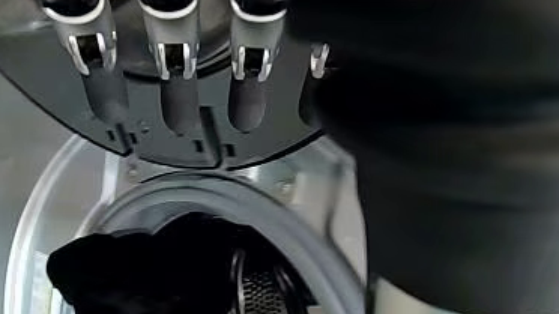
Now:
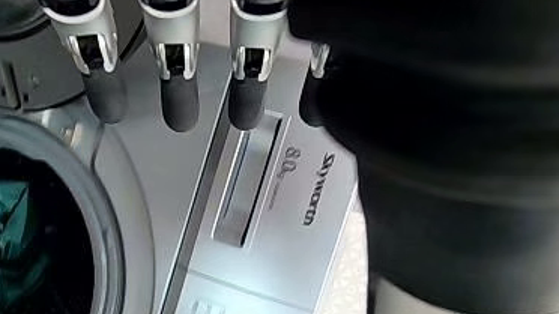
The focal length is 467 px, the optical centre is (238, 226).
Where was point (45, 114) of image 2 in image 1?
[255, 168]
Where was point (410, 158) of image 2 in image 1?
on the gripper
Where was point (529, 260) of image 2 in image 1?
on the gripper
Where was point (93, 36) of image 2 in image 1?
on the gripper
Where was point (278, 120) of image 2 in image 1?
out of view
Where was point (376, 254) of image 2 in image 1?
on the gripper
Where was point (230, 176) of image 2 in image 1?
out of view
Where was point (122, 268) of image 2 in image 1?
out of view
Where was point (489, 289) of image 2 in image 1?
on the gripper
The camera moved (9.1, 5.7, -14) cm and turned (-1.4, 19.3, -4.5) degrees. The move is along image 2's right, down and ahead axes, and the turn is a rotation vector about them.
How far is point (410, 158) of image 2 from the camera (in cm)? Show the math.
Match in image 1: it moves with the camera, so can't triangulate
Depth: about 6.2 cm
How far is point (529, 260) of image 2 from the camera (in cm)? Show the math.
Match in image 1: it moves with the camera, so can't triangulate
Depth: about 6.3 cm
